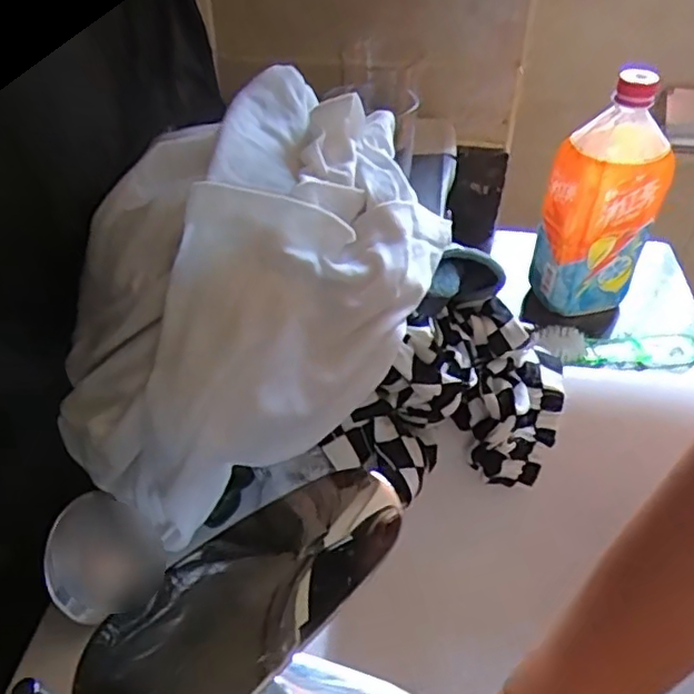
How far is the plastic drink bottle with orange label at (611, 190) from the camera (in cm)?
59.3
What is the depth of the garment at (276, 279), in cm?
33.8
